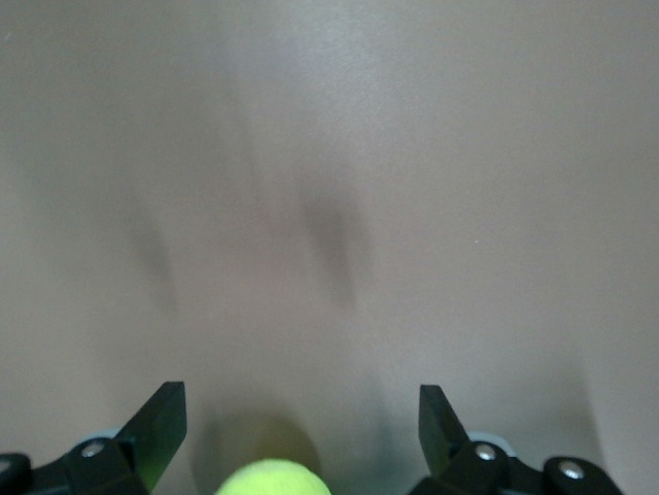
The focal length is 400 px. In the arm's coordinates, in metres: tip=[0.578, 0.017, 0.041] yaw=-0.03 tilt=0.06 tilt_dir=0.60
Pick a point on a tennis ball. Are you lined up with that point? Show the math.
Tennis ball: pixel (273, 480)
Going straight down, the gripper lands at: (306, 353)
Error right in the image ≈ -0.017 m
Error up in the image ≈ -0.061 m
Image right, in the arm's axes = (cos(yaw), sin(yaw)) = (cos(-0.03), sin(-0.03)) = (1.000, -0.030)
Image up, in the arm's axes = (-sin(yaw), cos(yaw)) = (0.030, 1.000)
Move = error right × image right + error up × image up = -0.017 × (1.000, -0.030) + (-0.061) × (0.030, 1.000) = (-0.019, -0.060) m
Target = tip + move = (0.578, 0.017) + (-0.019, -0.060) = (0.559, -0.043) m
Length of the move = √((-0.019)² + (-0.060)²) = 0.063 m
Lined up (within 0.02 m)? 0.063 ≥ 0.02, so no
